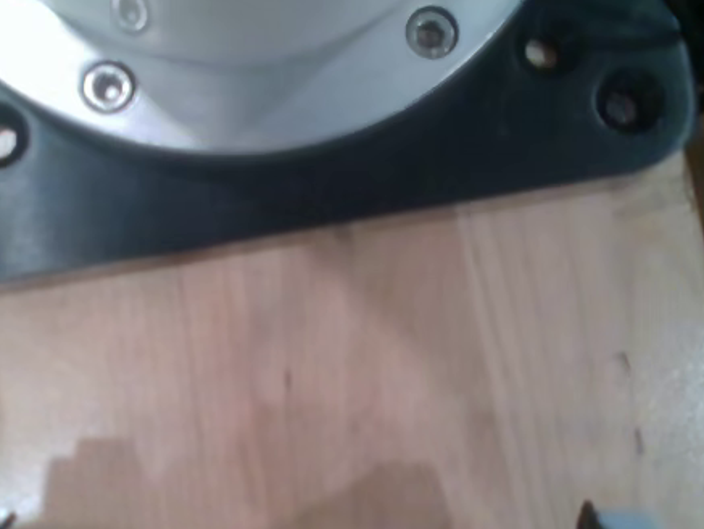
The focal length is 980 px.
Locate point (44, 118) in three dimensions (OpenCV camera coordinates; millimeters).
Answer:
(-50, -24, 159)

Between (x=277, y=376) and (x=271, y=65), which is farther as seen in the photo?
(x=277, y=376)

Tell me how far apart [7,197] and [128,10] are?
0.216 feet

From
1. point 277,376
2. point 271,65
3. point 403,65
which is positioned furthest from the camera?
point 277,376

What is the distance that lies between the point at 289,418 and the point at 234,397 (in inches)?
0.41

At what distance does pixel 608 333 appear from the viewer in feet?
0.588

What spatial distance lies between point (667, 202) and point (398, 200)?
0.164 feet

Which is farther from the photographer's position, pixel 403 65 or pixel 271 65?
pixel 403 65

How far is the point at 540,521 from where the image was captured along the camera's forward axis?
0.576 feet

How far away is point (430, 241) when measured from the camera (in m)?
0.178

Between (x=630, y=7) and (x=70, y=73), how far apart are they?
99 millimetres

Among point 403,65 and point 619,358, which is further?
point 619,358

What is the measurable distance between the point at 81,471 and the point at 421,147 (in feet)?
0.265

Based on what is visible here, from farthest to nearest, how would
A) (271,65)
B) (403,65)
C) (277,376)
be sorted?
(277,376) > (403,65) > (271,65)

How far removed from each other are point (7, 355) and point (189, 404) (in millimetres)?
33

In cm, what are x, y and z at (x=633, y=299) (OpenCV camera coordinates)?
(5.1, 0.6, 18.0)

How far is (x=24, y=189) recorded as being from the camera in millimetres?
168

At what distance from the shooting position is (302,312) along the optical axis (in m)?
0.175

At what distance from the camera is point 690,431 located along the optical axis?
179mm

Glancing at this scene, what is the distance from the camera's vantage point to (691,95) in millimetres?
180

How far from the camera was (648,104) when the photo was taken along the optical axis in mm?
181

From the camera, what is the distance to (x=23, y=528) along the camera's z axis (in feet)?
0.552

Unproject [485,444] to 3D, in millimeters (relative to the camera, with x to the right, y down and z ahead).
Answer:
(24, 32, 176)
